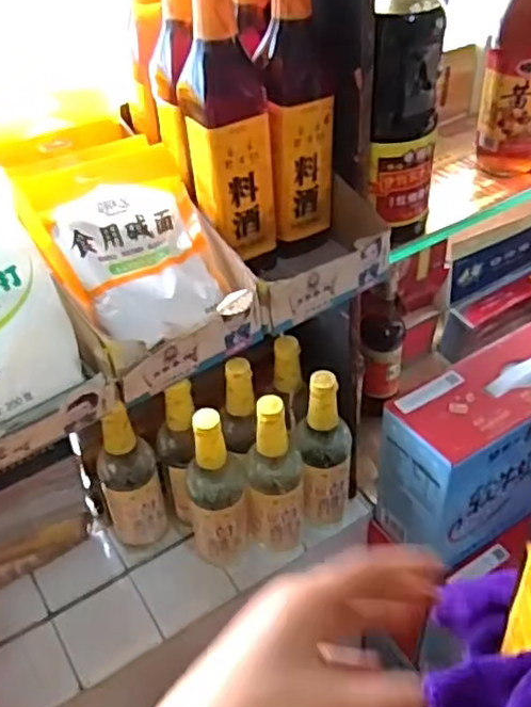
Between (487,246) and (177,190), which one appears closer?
(177,190)

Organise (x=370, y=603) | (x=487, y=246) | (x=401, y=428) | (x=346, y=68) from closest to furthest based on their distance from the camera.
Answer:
1. (x=370, y=603)
2. (x=346, y=68)
3. (x=401, y=428)
4. (x=487, y=246)

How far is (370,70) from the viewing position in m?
0.54

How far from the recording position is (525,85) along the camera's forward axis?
2.222 ft

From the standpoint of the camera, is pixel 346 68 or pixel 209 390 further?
pixel 209 390

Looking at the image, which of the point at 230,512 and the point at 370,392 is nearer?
the point at 230,512

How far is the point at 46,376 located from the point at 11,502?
1.161 ft

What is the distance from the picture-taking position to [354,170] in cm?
59.4

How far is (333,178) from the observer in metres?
0.62

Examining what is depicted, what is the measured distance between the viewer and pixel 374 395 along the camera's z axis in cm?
96.8

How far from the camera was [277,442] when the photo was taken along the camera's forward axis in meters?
0.75

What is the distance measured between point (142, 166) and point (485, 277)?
68.8cm

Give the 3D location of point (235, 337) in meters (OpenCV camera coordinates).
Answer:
(-0.024, -0.013, 0.538)

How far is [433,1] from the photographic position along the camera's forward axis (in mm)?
539

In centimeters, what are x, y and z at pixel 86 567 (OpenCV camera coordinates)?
(-22.0, 26.4, 85.7)

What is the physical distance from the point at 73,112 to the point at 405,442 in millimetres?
474

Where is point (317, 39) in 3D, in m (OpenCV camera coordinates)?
(0.041, -0.251, 0.544)

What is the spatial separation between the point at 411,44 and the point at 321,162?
117 mm

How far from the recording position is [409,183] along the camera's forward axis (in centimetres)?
61.4

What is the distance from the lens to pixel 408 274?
96.2 cm

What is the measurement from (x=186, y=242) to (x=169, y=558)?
57.7 cm

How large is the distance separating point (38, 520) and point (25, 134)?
45.6cm

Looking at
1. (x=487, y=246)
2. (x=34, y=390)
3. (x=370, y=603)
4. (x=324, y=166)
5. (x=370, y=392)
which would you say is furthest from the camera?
(x=487, y=246)
